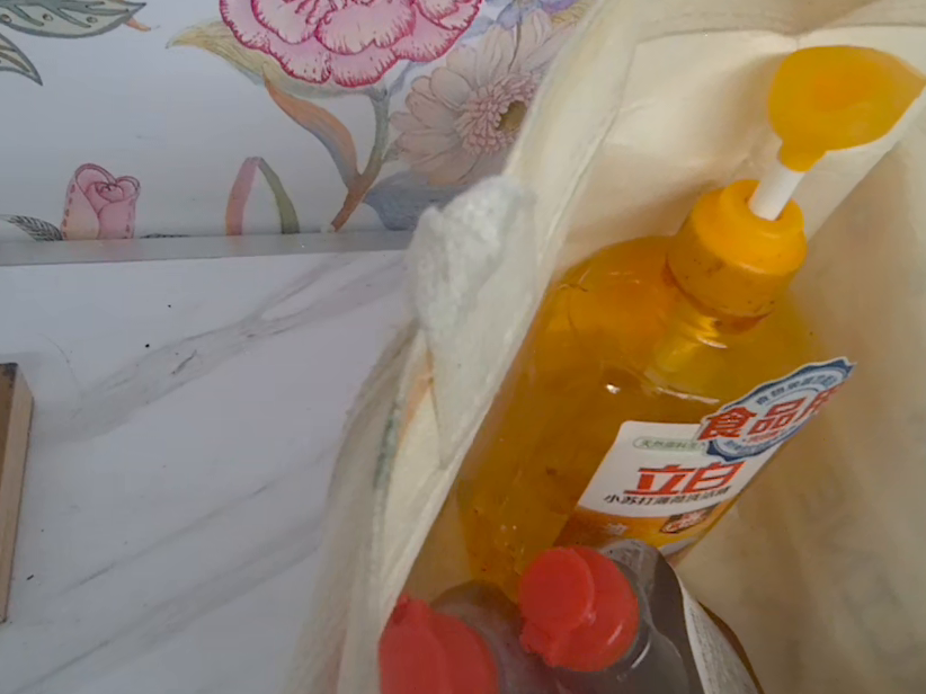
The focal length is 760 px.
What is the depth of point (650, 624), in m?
0.21
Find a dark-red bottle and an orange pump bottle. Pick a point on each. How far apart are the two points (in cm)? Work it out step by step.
Dark-red bottle: pixel (617, 629), depth: about 19.4 cm
Orange pump bottle: pixel (678, 371), depth: about 22.5 cm
Gap in the image plane: about 6.7 cm
Depth gap = 22.5 - 19.4 = 3.1 cm
Total distance = sqrt(gap in the image plane^2 + depth gap^2) = sqrt(6.7^2 + 3.1^2) = 7.4 cm
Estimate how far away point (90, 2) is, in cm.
40.9
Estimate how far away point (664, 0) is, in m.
0.17
